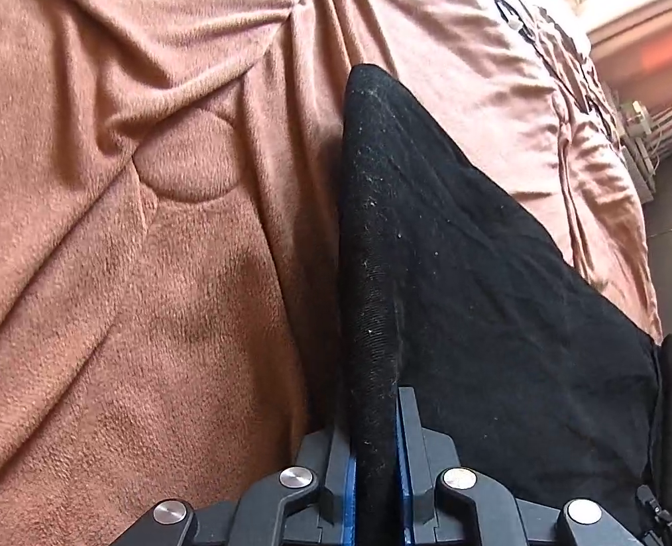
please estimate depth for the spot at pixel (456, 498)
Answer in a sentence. From the lens, the spot at pixel (456, 498) is about 69 mm away.
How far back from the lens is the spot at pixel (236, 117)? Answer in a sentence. In camera coordinates, the spot at pixel (236, 117) has a depth of 190 mm.
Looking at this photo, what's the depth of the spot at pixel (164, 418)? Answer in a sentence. The range from the camera to the spot at pixel (164, 418) is 133 mm.
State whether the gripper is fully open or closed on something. Closed on some fabric.
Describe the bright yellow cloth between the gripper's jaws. The cloth there is black, not yellow.
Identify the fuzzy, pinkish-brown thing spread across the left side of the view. It is a soft, plush blanket or similar piece of fabric.
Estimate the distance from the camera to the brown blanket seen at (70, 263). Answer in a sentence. Looking through the camera, the brown blanket seen at (70, 263) is about 127 mm away.
